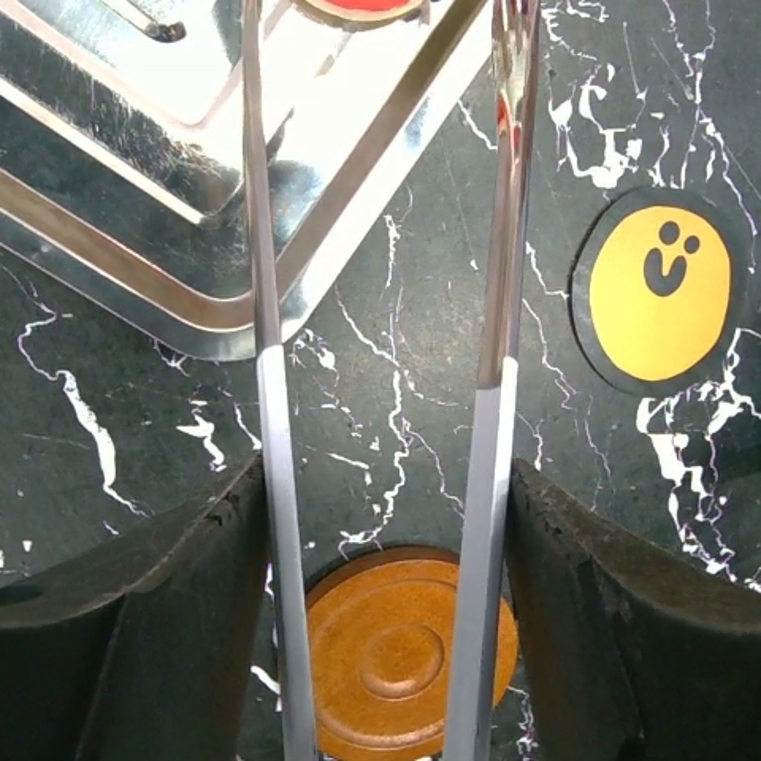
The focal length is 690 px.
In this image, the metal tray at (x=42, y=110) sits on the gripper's left.
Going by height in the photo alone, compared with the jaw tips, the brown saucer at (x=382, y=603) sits lower.
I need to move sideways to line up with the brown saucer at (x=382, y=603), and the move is 0.004m left.
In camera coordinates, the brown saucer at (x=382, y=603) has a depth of 0.298m.
